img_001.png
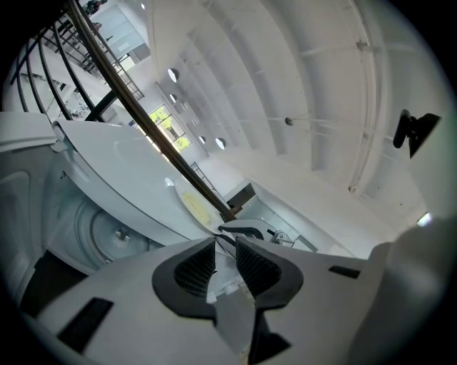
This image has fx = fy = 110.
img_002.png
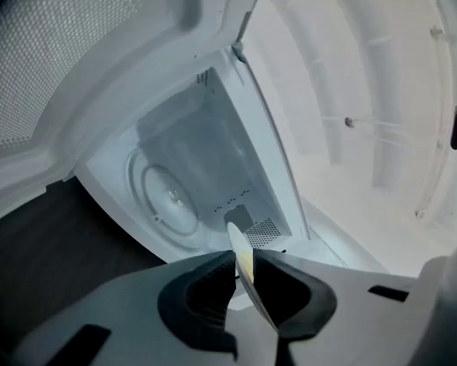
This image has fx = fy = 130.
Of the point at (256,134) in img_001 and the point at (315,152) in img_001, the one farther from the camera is the point at (256,134) in img_001.
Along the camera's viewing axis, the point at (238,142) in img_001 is 5.33 meters out.
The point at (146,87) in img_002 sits 0.10 meters from the camera.
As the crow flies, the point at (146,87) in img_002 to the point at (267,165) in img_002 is 0.16 meters.
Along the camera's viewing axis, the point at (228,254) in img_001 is 0.21 meters out.
